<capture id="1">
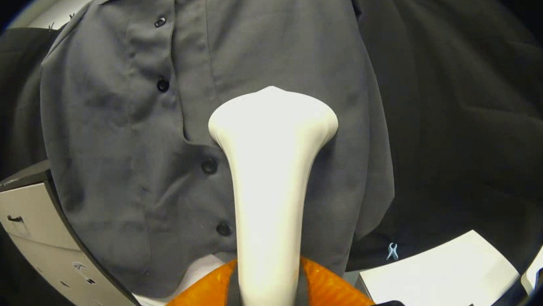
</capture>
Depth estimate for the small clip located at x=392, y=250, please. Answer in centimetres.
92.4
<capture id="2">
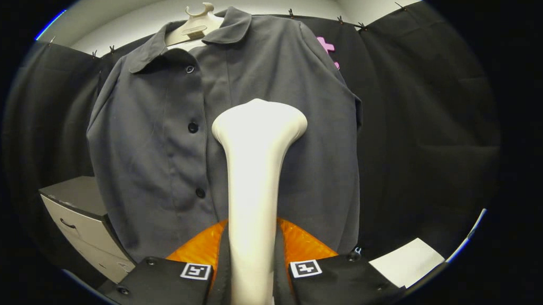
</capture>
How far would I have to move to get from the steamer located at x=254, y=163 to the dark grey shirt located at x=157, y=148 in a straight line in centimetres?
16.6
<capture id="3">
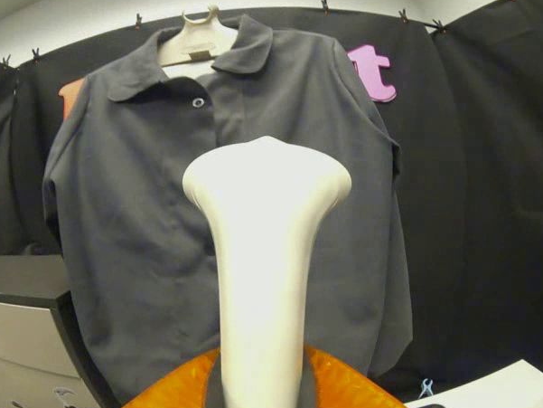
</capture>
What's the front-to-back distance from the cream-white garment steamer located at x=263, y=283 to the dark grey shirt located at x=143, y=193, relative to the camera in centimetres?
20.8
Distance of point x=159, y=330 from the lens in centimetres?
30.1
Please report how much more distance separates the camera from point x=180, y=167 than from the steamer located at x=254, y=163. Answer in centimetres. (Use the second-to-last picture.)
7.4
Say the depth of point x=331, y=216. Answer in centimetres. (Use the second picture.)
20.0
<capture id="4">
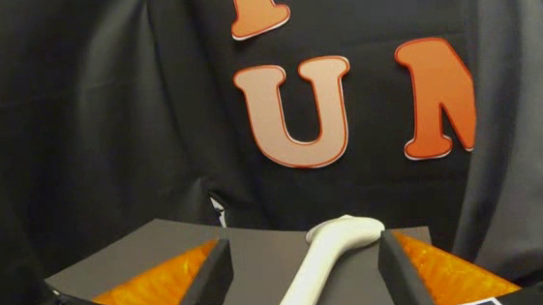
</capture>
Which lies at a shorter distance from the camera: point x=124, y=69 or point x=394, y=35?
point x=394, y=35
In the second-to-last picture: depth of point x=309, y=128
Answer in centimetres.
32.8
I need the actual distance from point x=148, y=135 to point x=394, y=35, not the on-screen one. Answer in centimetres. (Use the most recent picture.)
75.3
